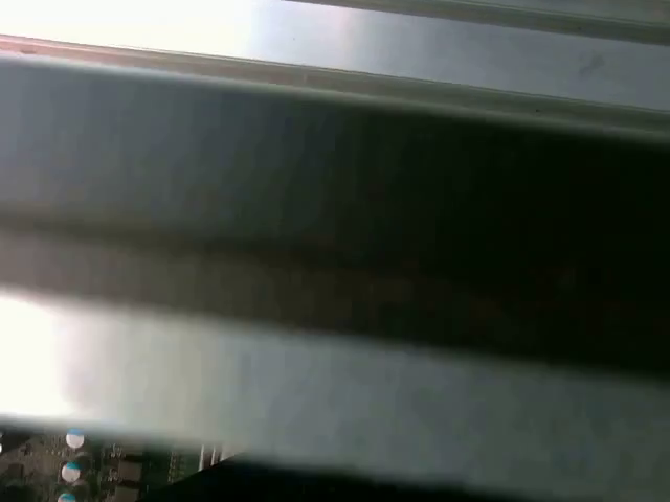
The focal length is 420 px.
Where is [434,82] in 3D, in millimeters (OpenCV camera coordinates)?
(48, -83, 196)

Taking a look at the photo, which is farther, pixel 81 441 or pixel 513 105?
pixel 513 105

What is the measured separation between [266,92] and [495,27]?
114mm

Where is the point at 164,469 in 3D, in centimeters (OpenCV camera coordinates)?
(-7.3, 9.1, 17.5)

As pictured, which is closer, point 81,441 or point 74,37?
point 81,441

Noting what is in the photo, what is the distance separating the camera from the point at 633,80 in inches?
7.61

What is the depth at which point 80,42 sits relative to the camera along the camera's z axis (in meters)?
0.200

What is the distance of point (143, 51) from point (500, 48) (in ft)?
0.564

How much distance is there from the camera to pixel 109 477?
0.176m

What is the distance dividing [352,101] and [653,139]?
142mm

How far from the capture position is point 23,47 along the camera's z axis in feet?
0.660

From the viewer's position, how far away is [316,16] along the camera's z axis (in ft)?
0.648

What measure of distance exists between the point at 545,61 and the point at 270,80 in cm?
13.2

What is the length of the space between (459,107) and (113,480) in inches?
8.98

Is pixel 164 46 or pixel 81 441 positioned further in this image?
pixel 164 46

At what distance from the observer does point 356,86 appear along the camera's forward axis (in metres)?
0.198

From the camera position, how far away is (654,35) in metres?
0.194

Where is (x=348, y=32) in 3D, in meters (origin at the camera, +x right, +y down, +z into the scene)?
(0.006, -0.107, 0.197)

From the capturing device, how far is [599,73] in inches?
7.63

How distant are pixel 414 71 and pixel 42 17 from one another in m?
0.183

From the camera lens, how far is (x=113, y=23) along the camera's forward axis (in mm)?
200
